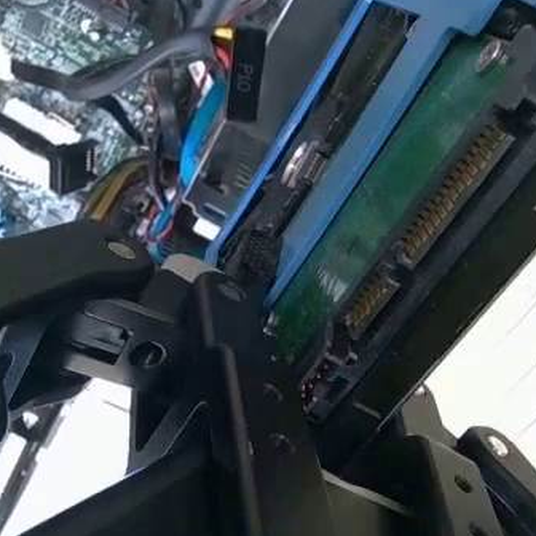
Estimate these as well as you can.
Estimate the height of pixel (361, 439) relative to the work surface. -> 30.4 cm
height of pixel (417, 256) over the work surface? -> 29.8 cm
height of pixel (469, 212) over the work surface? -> 30.0 cm
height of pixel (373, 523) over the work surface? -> 32.7 cm
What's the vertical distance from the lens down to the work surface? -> 38.4 cm
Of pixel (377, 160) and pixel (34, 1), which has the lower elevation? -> pixel (34, 1)
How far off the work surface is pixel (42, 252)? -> 29.6 cm
